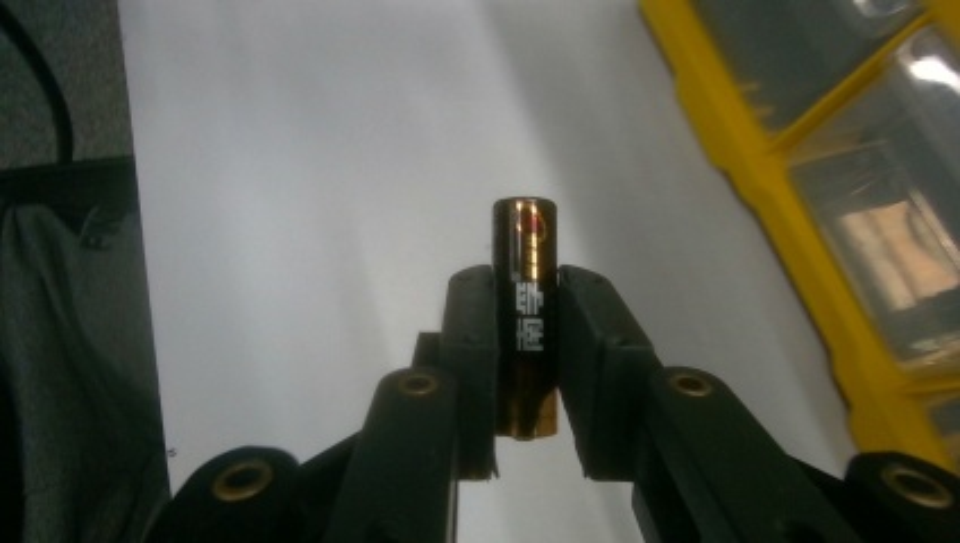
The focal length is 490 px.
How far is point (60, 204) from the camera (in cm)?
29.3
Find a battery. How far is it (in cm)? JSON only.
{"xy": [524, 216], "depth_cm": 9.4}
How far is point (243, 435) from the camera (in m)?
0.187
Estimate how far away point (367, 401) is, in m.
0.197
